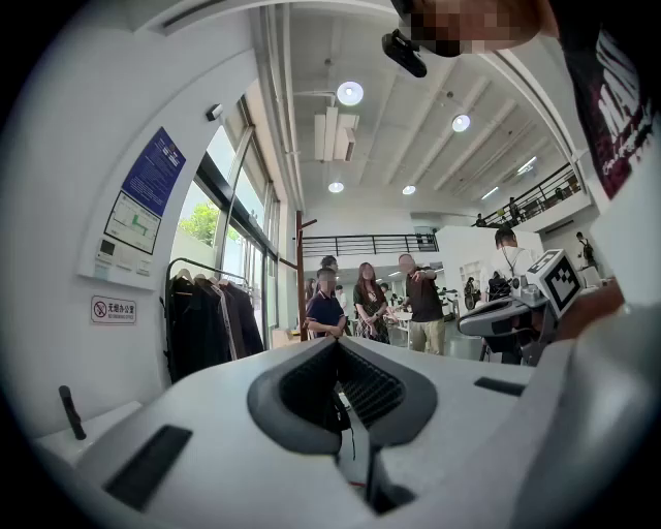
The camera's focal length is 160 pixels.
- d(point 198,305, point 255,184) (m): 3.31
- distance camera to point 303,195 (m): 5.11
- point 291,138 to point 258,258 straight line (m): 2.80
- larger camera distance point 359,256 or point 291,138: point 359,256
- true distance point 314,168 to point 303,195 (m): 1.03
